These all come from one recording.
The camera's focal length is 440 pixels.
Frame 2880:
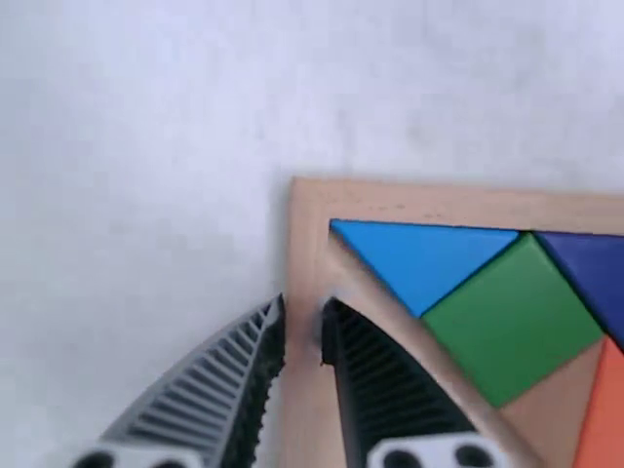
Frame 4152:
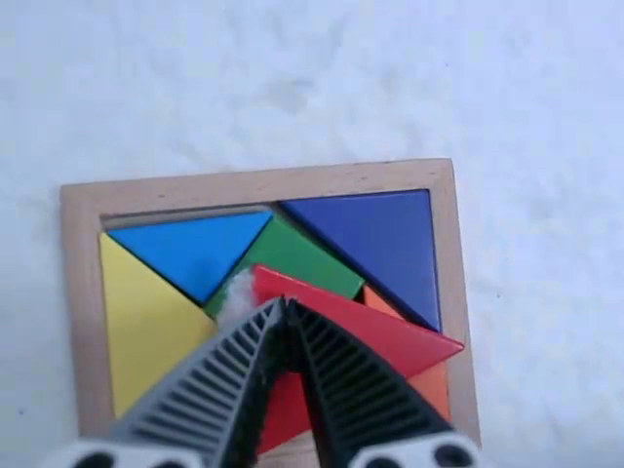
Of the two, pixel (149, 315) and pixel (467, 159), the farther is pixel (467, 159).
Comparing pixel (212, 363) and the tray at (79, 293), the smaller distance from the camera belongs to pixel (212, 363).
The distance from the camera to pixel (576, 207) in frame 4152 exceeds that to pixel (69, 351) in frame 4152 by 1.0in.
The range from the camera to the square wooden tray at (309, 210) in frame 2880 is 4.4in.
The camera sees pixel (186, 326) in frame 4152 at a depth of 4.9in.
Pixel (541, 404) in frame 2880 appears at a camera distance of 4.7in.
